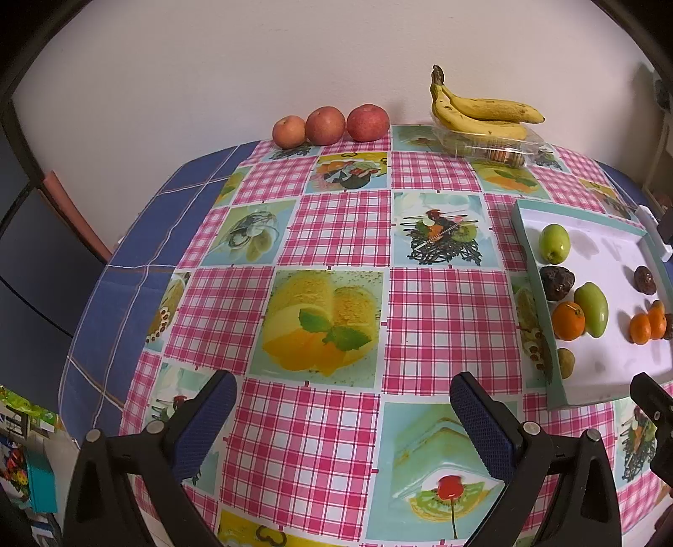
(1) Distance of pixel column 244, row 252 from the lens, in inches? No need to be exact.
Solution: Looks like 12 in.
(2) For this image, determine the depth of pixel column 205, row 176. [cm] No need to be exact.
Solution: I'd say 46 cm.
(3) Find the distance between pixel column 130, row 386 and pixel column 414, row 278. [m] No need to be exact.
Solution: The distance is about 0.36 m.
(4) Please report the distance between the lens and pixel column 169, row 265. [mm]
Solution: It's about 324 mm away.
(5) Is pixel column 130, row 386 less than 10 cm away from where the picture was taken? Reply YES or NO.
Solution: NO
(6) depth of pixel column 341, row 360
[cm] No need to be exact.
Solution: Depth: 21 cm.
